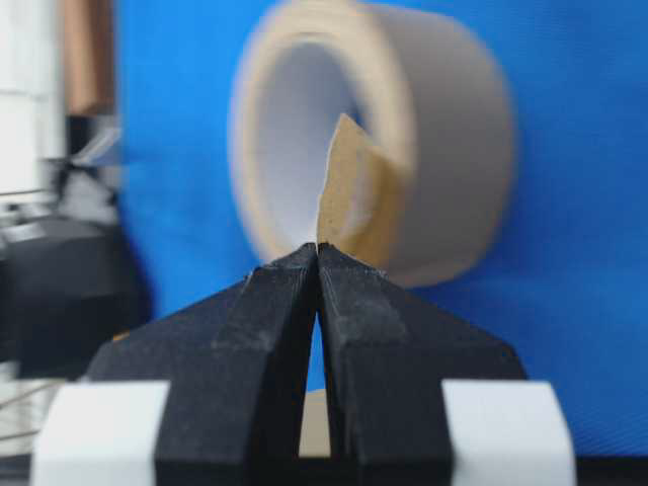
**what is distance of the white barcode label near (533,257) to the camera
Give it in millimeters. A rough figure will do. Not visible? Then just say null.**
null

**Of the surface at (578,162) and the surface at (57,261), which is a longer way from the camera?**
The surface at (57,261)

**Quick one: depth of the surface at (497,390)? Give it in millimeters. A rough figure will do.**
68 millimeters

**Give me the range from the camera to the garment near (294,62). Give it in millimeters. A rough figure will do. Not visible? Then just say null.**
null

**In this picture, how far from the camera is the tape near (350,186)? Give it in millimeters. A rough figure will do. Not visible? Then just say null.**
179 millimeters

